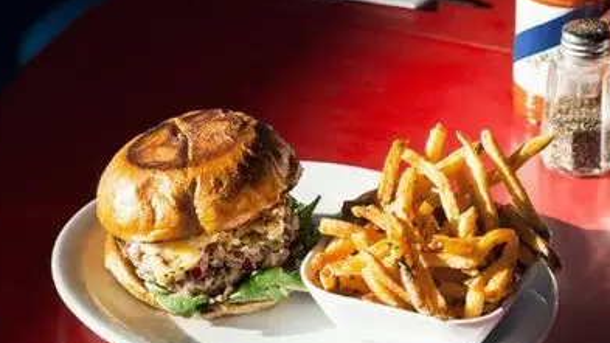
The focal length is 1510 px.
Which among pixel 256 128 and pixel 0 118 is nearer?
pixel 256 128

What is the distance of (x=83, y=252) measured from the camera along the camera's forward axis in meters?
1.27

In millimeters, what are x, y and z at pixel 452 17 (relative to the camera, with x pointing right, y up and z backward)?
(174, 181, -1773)

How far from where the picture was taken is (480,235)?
1155mm

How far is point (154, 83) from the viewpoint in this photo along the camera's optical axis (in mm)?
1638

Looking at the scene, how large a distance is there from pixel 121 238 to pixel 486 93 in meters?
0.54

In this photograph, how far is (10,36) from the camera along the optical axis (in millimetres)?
3182

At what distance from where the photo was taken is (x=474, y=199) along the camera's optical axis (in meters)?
1.19

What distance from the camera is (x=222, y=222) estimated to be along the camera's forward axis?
1173 millimetres

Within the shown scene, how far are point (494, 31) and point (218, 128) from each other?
59 cm

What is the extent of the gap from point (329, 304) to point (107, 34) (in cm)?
71

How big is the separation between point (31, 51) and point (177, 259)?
4.11 ft

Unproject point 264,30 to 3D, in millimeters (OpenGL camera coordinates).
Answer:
(-47, 163, -1746)

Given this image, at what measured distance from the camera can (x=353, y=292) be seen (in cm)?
114

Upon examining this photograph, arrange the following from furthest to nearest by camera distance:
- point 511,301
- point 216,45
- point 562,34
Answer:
point 216,45, point 562,34, point 511,301

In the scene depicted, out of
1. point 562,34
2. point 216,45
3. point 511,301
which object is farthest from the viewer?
point 216,45

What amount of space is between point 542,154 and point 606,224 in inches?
5.0

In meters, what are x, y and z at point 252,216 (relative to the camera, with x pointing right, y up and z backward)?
(-0.04, -0.04, -1.19)

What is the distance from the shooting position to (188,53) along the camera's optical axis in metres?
1.70

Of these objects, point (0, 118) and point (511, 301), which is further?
point (0, 118)

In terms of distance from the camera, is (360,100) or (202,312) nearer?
(202,312)

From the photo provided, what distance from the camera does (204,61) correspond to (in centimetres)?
168

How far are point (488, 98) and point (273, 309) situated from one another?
18.5 inches
